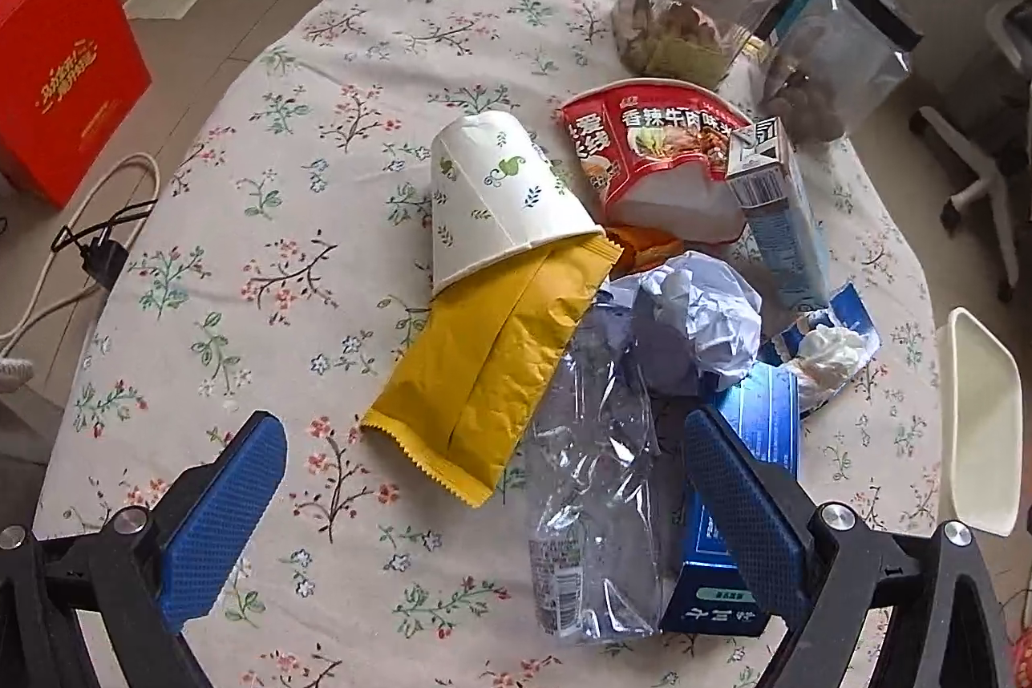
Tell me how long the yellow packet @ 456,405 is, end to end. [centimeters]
11.3 centimeters
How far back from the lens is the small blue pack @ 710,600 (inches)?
6.5 inches
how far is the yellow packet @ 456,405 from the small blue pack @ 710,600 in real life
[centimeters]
14.5 centimeters
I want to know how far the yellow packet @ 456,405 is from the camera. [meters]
0.199 meters
